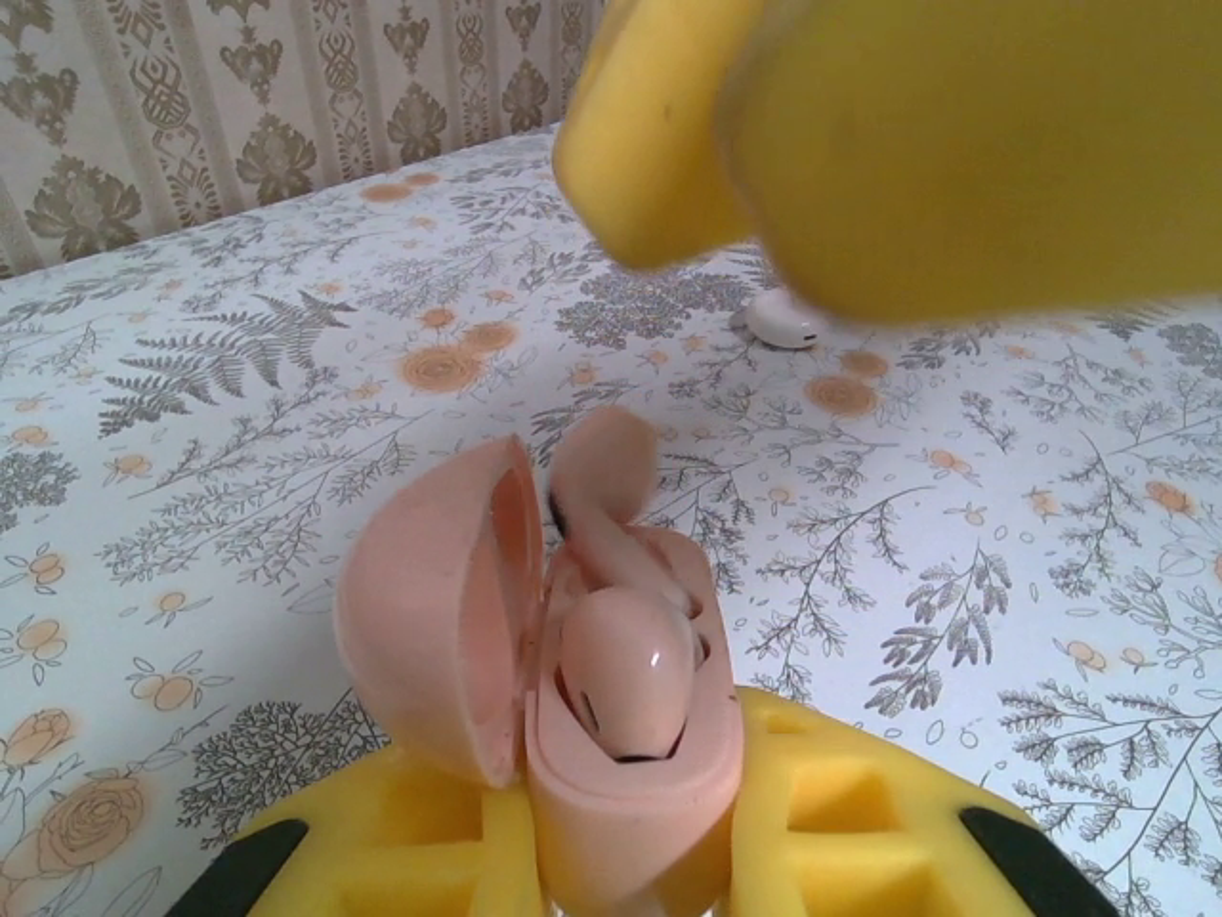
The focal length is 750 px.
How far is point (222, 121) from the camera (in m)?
0.531
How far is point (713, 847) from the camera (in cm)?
6.4
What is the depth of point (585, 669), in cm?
6.7
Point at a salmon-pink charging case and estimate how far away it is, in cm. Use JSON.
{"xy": [451, 612], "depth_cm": 6.2}
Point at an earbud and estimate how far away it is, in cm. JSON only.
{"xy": [625, 644], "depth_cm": 6.6}
